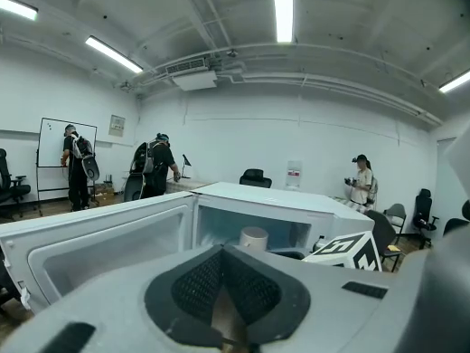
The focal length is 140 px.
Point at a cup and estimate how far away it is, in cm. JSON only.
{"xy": [254, 239], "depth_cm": 35.7}
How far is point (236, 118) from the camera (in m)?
2.788
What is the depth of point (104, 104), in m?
2.594
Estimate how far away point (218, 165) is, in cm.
294.9
